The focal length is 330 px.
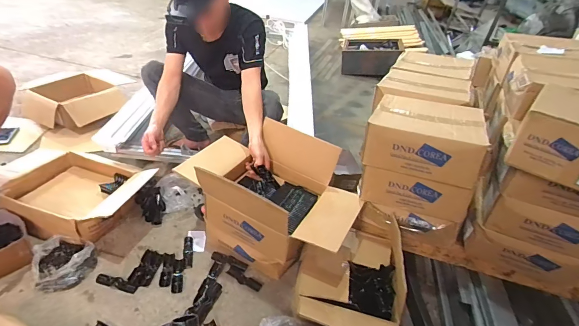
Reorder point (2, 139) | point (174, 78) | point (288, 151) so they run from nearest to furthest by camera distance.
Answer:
point (288, 151) → point (174, 78) → point (2, 139)

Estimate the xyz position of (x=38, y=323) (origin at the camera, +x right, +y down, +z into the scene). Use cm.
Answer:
(-69.2, 44.2, 91.8)

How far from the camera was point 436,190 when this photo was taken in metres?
0.940

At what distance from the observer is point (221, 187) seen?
0.941 m

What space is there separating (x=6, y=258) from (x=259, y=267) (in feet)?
2.524

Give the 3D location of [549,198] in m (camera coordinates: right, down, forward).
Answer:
(0.687, 0.094, 0.863)

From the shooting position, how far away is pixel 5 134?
155.4 cm

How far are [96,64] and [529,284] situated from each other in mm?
2701

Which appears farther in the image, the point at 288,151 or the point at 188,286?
the point at 288,151

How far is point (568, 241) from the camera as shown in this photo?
2.920ft

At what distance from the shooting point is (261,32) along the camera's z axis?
1.290m

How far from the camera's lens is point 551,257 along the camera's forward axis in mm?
931

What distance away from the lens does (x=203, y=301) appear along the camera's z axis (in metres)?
0.991

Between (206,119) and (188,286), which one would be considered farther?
(206,119)

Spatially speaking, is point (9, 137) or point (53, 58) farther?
point (53, 58)

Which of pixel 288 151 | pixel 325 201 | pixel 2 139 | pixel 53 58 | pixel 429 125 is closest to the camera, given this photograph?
pixel 429 125

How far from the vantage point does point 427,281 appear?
1.122 m

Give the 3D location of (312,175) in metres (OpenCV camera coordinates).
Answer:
(0.081, 0.043, 1.146)

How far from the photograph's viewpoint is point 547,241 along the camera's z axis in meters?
0.908

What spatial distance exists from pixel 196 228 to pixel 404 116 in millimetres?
836

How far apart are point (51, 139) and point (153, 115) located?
700 millimetres

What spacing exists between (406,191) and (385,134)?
20.4 centimetres

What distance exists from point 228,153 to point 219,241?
1.009ft
